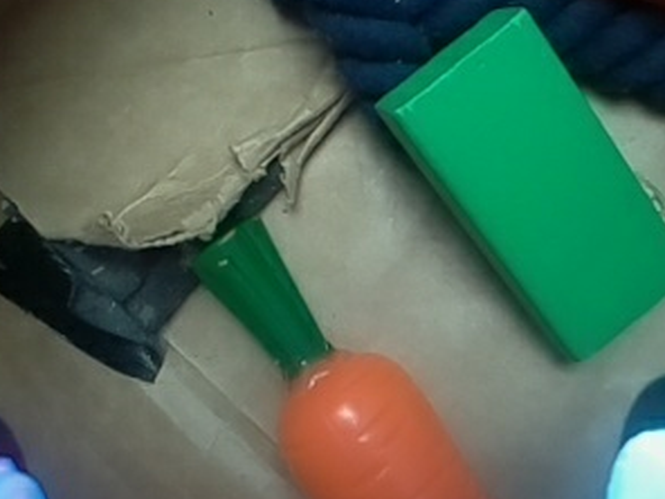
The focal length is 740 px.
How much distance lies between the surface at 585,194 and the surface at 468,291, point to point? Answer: Measured in 3D, the distance from the surface at 585,194 to the surface at 468,291 is 3.6 centimeters.
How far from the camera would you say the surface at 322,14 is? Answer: Looking through the camera, the surface at 322,14 is about 13.2 centimeters away.
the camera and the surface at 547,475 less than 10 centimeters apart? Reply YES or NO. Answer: NO
